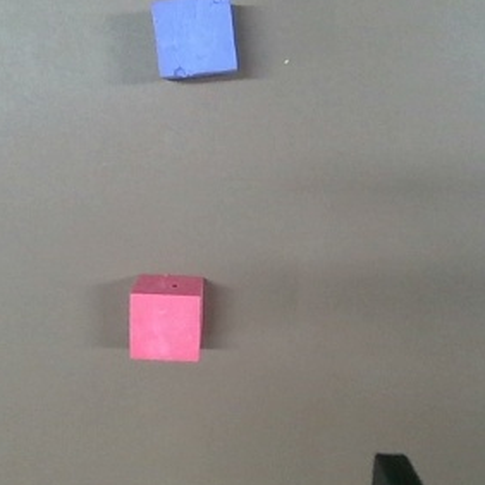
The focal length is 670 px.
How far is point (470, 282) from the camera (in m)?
0.615
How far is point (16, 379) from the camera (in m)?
0.641
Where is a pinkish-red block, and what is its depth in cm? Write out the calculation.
Location: (165, 301)
Endpoints: (166, 276), (166, 360)
Size in pixels = 360 − 276 = 84 px
Physical size ≈ 7.5 cm
Depth = focal length × physical size ÷ size in pixels = 670 × 7.5 ÷ 84 = 59.8 cm
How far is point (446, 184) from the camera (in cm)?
59.7
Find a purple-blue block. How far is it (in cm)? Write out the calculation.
Location: (196, 42)
Endpoints: (157, 41), (232, 31)
Size in pixels = √((232 − 157)² + (41 − 31)²) = 76 px
Physical size ≈ 5.9 cm
Depth = focal length × physical size ÷ size in pixels = 670 × 5.9 ÷ 76 = 52.0 cm
